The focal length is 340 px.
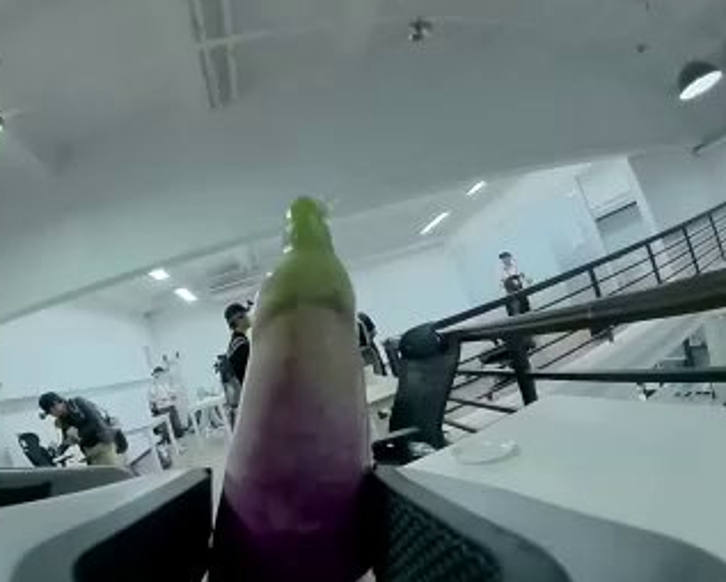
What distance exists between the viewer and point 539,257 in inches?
234.51

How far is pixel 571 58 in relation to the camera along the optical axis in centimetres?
360.7

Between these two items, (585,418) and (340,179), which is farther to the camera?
(340,179)

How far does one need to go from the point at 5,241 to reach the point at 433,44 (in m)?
4.411

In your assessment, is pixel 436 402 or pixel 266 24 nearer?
pixel 436 402

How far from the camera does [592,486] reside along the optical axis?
54.5 centimetres

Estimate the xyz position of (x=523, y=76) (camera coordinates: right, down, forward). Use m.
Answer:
(1.812, -2.312, 3.404)

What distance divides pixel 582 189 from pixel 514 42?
3.148 m

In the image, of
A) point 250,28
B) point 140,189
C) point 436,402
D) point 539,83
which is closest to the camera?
point 436,402

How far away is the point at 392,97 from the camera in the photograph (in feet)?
9.909

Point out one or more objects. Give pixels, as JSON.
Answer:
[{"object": "eggplant", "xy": [294, 413]}]

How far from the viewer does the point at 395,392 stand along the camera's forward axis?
78.75 inches

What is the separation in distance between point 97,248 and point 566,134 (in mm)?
4927

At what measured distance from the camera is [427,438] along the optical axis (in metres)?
1.611

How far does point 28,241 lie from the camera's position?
6.875 ft

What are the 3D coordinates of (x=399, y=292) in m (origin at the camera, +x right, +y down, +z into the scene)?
(0.601, 0.017, 5.702)

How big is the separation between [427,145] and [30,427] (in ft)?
15.760

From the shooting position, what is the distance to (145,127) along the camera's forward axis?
2442 millimetres
